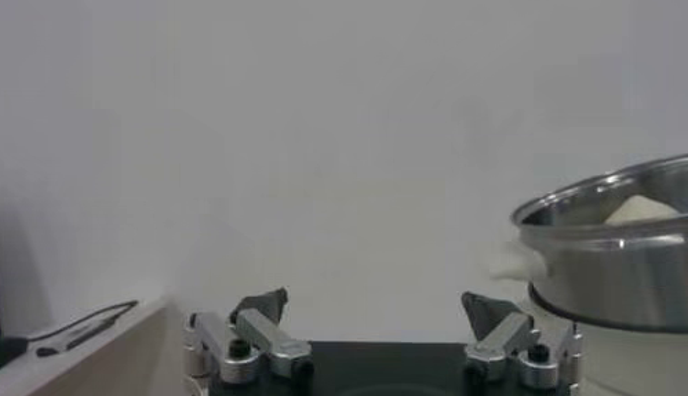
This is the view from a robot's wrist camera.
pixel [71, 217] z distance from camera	0.737 metres
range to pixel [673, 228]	0.265 metres
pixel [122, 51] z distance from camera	0.721 metres
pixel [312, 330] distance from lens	0.696 metres
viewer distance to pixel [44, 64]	0.737 metres
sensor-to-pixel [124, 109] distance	0.723 metres
